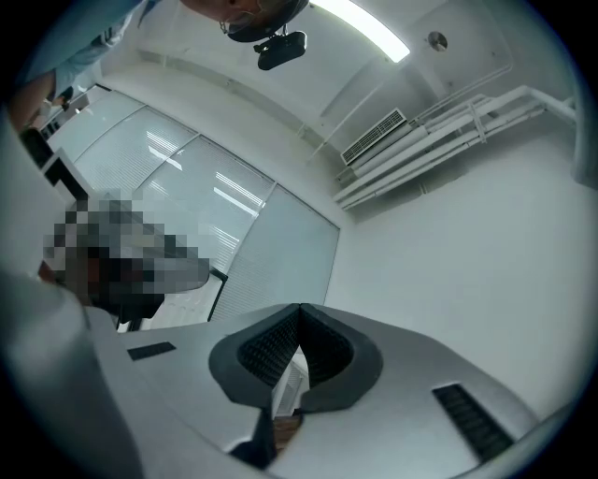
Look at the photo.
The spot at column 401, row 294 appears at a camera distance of 1.1 metres.
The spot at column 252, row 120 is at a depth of 1.7 metres.
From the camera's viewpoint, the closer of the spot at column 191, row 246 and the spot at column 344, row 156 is the spot at column 191, row 246.
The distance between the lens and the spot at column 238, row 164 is 1.4 metres.
